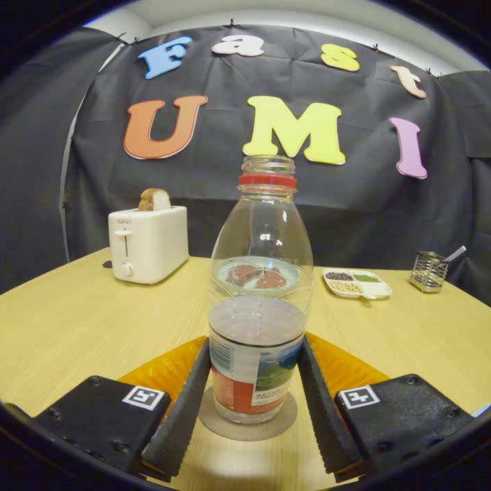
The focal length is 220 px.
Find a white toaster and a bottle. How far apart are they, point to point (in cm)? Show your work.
White toaster: at (148, 232), depth ~ 38.9 cm
Bottle: at (260, 285), depth ~ 9.9 cm
Difference in the image plane ~ 21.1 cm
Depth difference = 38.9 - 9.9 = 29.0 cm
Distance = sqrt(difference in the image plane**2 + depth difference**2) = sqrt(21.1**2 + 29.0**2) = 35.9 cm
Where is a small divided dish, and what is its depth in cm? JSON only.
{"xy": [348, 287], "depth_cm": 45.2}
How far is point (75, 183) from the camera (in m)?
0.630
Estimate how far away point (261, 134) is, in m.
0.643
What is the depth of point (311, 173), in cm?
66.7
